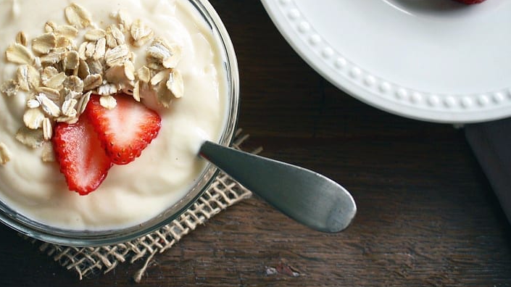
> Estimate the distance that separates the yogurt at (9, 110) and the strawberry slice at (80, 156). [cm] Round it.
3 centimetres.
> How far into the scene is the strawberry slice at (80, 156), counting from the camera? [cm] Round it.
37 centimetres.
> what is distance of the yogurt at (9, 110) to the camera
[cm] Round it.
38 centimetres.
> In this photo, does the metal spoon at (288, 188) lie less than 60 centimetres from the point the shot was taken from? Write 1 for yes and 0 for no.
1
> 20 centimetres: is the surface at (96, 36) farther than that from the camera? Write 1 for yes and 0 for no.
1
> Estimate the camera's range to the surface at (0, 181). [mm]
384 millimetres.
